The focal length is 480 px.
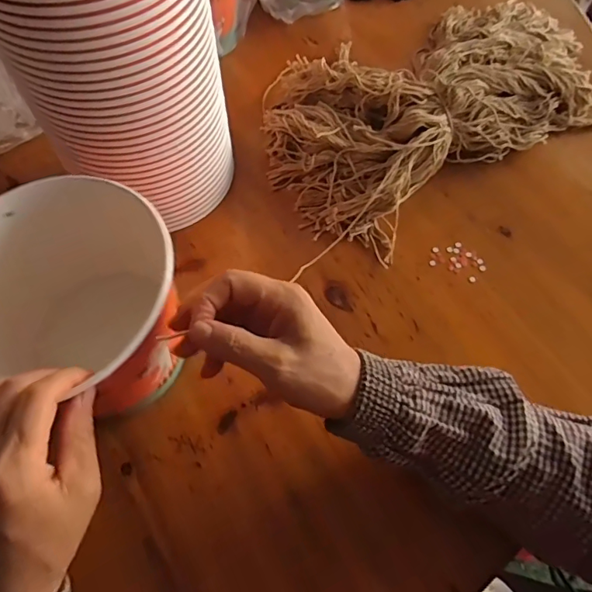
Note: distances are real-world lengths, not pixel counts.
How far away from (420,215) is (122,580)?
398 millimetres

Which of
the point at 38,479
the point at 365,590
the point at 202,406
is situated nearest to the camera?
the point at 38,479

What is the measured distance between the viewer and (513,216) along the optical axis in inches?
19.22

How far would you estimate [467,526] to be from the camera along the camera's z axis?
14.43 inches

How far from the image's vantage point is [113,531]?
36.5cm

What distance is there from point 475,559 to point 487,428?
112 mm

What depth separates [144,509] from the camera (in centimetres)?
37.3

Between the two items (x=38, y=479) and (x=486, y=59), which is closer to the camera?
(x=38, y=479)

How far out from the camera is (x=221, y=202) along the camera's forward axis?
1.649 ft

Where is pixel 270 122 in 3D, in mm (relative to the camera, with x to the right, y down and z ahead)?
(-28, -183, 495)

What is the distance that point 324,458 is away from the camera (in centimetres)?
38.9

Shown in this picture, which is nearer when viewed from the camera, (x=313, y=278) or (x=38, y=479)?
(x=38, y=479)

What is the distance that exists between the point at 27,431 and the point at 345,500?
0.770 feet

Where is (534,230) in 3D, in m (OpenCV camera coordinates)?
(0.230, -0.066, 0.482)

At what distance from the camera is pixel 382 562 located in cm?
36.3

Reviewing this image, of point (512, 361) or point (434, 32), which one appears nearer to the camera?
point (512, 361)

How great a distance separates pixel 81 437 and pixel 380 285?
286 mm

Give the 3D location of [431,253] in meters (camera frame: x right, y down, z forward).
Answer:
(0.129, -0.043, 0.474)

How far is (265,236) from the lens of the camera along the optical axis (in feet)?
1.585

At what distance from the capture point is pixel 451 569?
1.181ft

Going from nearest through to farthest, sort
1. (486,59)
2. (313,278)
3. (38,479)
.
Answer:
(38,479) → (313,278) → (486,59)

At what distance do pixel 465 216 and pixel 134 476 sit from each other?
1.251 feet

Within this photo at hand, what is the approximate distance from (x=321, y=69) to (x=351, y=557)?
43.9 centimetres
